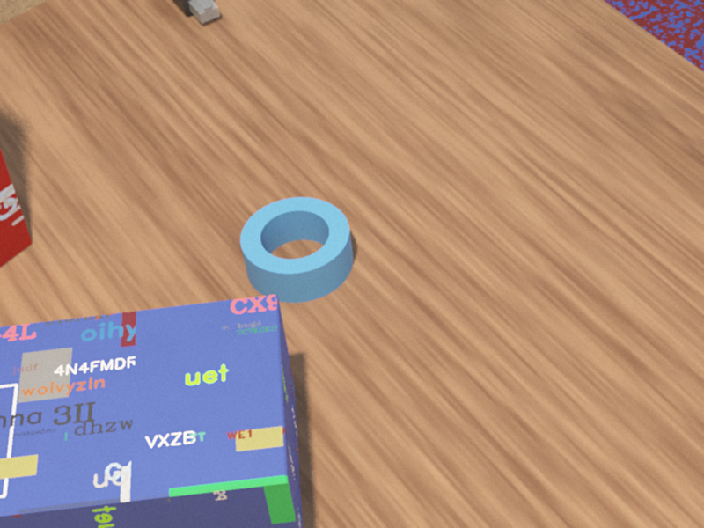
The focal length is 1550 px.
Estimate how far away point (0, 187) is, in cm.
72.1
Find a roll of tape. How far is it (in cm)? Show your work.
Location: (302, 271)
Endpoints: (245, 260), (350, 239)
Size in the image = √((350 - 245)² + (260 - 239)²) = 107 px
Actual size ≈ 4.9 cm
Distance from the camera = focal length · actual size / size in the image = 1550 · 4.9 / 107 = 71.0 cm
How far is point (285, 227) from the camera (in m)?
0.731
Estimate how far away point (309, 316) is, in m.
0.703
